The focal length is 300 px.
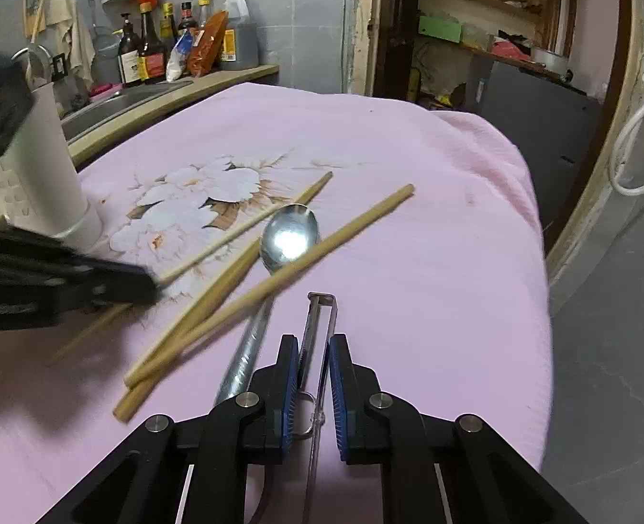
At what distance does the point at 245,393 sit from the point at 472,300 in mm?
130

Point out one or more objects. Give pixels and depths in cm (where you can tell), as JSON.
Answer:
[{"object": "white holder", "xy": [43, 177]}, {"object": "peeler", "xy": [320, 326], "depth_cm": 14.1}]

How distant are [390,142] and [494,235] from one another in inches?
6.08

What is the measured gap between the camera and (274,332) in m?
0.139

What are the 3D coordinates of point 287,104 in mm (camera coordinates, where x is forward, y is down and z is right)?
(361, -217, -46)

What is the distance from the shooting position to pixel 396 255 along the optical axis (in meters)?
0.175

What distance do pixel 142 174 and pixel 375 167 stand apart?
228mm

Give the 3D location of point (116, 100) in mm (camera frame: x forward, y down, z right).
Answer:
(599, -471, -585)

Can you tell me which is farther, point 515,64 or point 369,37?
point 515,64

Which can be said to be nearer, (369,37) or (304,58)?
(369,37)

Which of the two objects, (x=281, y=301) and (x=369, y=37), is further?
(x=369, y=37)

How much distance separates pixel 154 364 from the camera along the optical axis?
0.117 m

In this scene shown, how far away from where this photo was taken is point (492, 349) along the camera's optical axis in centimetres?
12.8

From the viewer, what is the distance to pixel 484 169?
0.806 feet

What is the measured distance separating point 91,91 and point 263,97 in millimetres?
705

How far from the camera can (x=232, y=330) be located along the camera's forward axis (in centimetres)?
13.9

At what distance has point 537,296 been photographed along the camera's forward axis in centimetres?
15.4

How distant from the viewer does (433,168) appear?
25.3cm
